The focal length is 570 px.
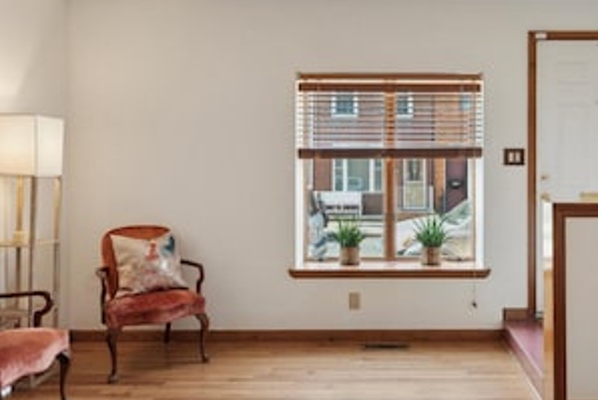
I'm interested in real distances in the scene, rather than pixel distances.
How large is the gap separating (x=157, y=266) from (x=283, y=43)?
1826 mm

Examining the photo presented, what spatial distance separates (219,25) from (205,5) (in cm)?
18

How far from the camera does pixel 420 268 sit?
4.24 meters

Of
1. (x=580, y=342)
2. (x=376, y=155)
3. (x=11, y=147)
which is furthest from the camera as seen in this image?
(x=376, y=155)

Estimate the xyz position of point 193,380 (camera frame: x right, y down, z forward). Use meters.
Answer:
(-0.60, 1.10, 3.70)

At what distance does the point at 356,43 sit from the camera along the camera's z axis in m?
4.24

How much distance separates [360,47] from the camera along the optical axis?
4.24 m

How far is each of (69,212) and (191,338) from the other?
1.30 m

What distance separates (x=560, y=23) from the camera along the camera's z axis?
3997 millimetres

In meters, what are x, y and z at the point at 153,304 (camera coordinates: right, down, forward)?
(-0.87, 0.65, 3.85)

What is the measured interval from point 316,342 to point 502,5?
2877mm

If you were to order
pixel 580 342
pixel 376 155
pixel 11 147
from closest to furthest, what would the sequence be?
pixel 580 342
pixel 11 147
pixel 376 155

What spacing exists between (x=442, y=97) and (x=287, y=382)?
2281 mm

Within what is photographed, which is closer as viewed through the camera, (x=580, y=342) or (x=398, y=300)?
(x=580, y=342)

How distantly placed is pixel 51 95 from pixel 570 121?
12.4 feet

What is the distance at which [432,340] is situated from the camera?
166 inches

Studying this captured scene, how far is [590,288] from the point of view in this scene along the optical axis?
2.75m

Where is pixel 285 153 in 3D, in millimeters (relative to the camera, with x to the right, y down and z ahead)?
(-64, -350, 4361)

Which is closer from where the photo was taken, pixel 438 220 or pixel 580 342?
pixel 580 342

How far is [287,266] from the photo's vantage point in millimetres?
4372

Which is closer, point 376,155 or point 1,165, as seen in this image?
point 1,165

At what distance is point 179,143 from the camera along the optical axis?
4.47 m

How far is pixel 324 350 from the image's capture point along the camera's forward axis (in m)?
4.14
